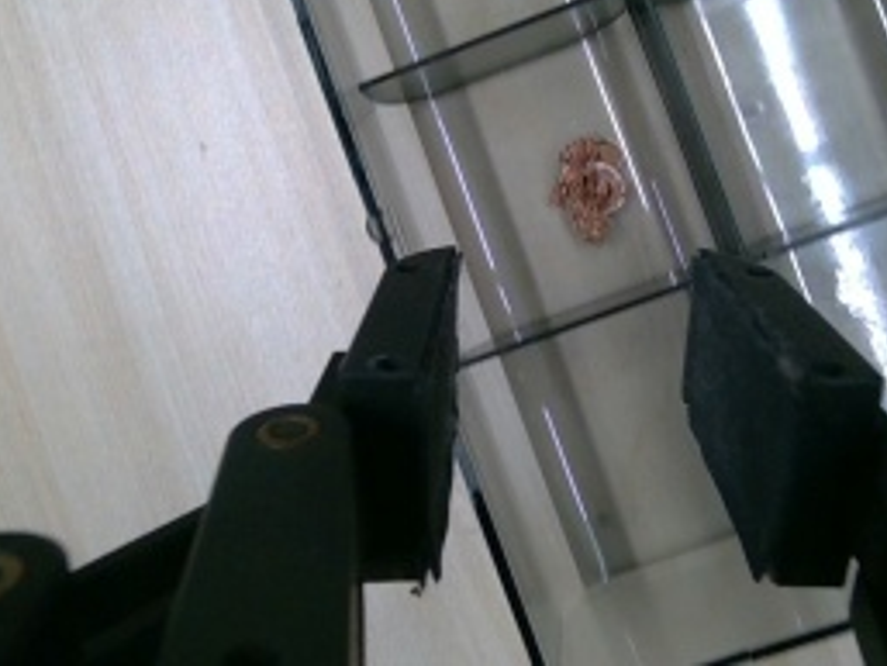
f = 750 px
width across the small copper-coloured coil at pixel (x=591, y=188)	1.6 cm
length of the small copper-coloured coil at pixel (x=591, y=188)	2.4 cm
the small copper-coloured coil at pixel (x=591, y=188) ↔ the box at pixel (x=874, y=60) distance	6.9 cm
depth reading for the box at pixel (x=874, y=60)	16.7 cm
